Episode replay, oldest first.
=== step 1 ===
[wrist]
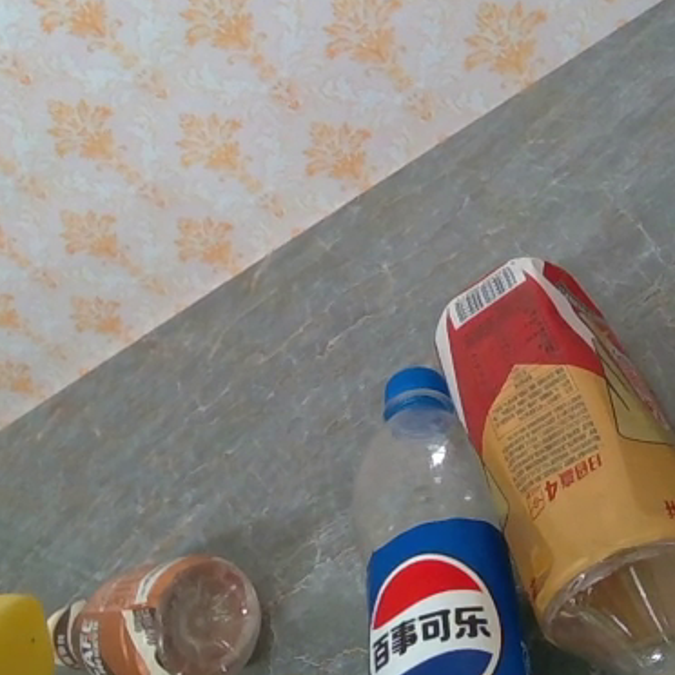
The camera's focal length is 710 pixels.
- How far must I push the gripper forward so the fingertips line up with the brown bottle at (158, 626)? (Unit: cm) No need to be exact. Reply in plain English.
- 15 centimeters more.
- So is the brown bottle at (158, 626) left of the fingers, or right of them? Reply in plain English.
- Left, judging by the image.
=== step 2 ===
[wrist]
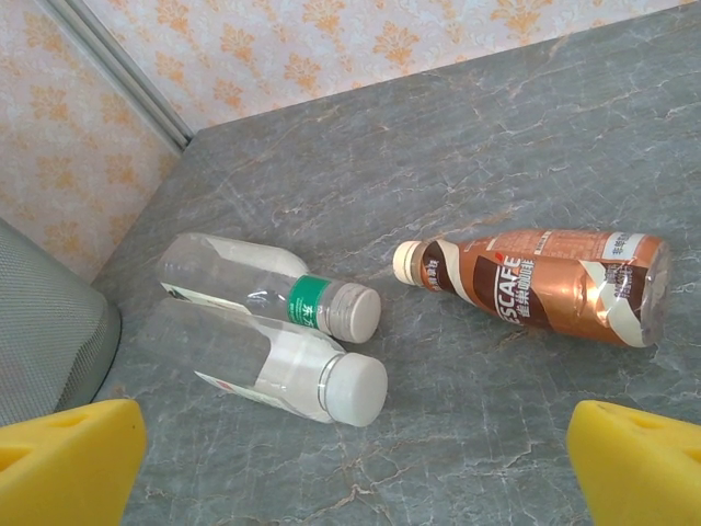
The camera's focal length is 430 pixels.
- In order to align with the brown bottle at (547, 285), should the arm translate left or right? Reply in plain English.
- I'm going with right.
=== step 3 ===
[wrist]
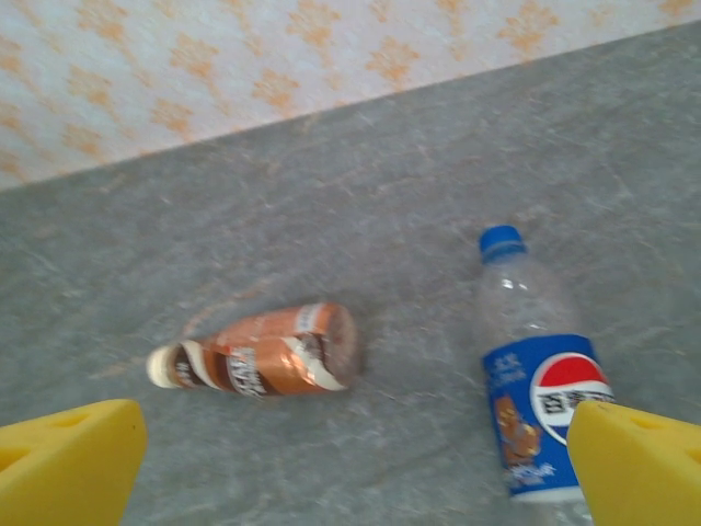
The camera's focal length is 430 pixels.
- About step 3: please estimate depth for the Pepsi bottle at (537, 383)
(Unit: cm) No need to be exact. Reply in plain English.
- Close to 22 centimeters.
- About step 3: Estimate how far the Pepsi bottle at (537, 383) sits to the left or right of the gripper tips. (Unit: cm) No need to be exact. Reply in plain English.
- My estimate is 9 centimeters right.
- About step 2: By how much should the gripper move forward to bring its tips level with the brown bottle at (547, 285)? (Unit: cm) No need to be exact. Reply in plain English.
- Around 13 centimeters to go.
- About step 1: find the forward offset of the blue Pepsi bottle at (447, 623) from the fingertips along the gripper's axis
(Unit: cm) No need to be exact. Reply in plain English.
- The blue Pepsi bottle at (447, 623): 9 centimeters.
